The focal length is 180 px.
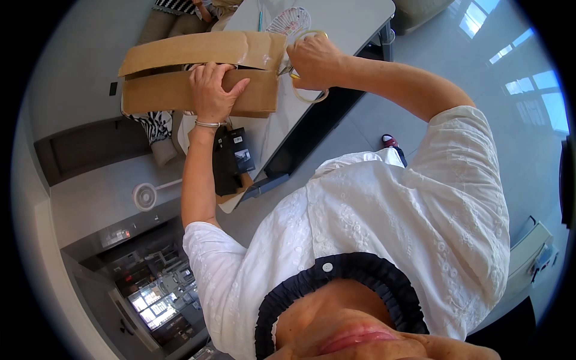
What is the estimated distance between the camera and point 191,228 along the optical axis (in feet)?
0.917

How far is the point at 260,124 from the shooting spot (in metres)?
0.723

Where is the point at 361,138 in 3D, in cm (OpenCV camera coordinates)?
(47.6, -30.3, 119.9)

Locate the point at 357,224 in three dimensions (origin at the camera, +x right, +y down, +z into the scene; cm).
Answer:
(6.7, 4.5, 18.1)

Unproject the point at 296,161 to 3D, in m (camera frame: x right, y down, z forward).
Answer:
(0.023, -0.163, 1.479)

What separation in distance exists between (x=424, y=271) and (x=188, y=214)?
35.2cm

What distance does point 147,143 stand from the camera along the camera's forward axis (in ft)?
5.421

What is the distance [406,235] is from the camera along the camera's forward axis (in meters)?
0.136

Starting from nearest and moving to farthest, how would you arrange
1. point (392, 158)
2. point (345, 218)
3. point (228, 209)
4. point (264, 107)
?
1. point (345, 218)
2. point (264, 107)
3. point (392, 158)
4. point (228, 209)

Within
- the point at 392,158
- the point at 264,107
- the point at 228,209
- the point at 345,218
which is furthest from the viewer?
the point at 228,209

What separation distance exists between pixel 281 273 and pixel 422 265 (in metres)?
0.141

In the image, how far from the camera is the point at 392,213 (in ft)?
0.524

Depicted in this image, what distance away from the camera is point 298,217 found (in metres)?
0.252

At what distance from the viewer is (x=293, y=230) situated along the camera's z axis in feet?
0.757

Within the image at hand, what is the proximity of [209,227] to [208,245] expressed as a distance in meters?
0.039

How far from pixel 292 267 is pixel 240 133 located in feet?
2.032

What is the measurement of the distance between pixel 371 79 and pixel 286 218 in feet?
0.728

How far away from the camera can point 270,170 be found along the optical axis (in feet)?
4.541

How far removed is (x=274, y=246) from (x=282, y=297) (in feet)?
0.255

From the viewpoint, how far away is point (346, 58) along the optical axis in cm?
20.4

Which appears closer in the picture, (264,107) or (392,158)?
(264,107)

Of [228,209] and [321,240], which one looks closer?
[321,240]
